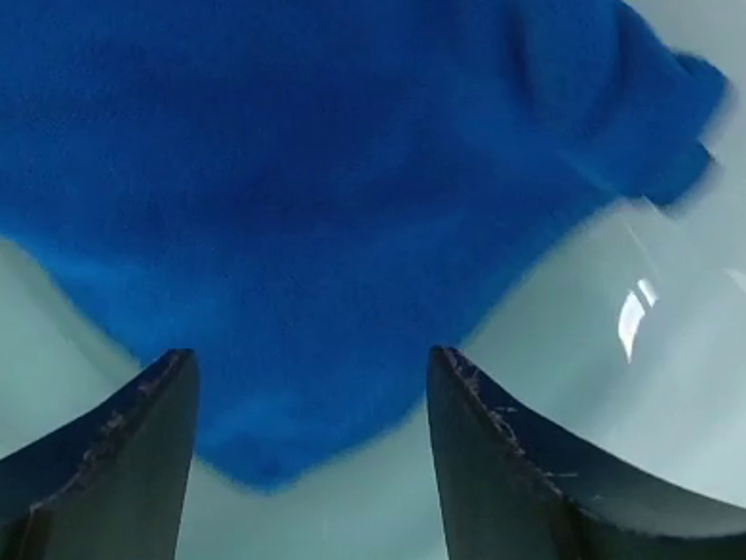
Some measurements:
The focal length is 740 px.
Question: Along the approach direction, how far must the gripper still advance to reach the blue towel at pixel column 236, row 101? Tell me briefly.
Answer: Estimated 2.8 in.

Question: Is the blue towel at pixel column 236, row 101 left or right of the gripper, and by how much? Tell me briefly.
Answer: Maybe 0.7 in to the left.

